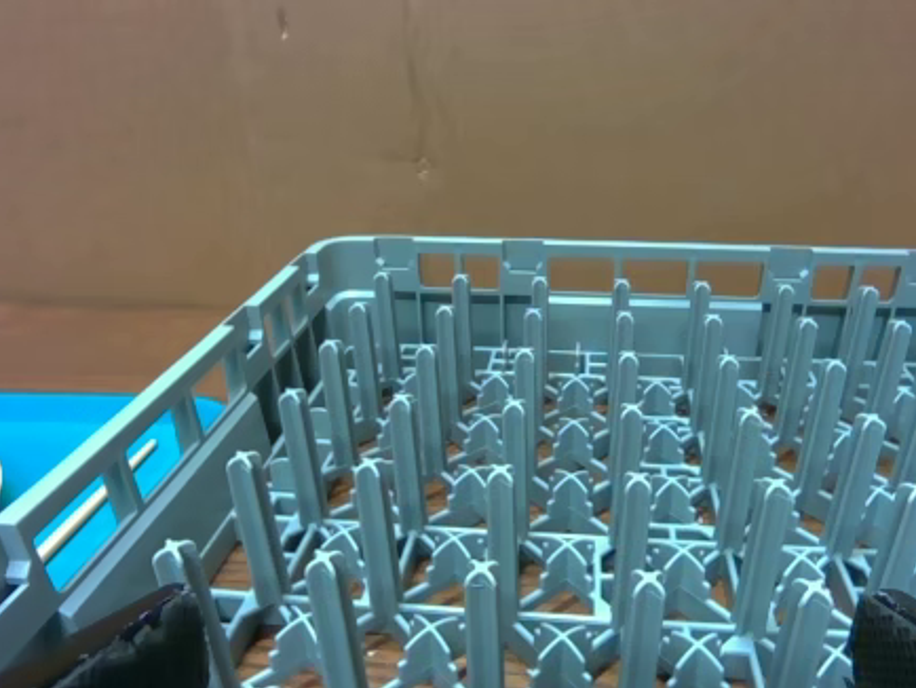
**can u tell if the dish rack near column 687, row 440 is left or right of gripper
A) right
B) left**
A)

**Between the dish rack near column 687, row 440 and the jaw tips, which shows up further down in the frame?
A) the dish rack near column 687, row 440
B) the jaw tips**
B)

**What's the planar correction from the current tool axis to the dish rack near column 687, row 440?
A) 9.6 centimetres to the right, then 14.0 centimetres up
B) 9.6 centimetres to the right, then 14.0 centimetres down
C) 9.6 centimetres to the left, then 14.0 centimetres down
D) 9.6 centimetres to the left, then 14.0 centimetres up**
B)

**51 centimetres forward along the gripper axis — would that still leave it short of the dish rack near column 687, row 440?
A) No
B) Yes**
A)

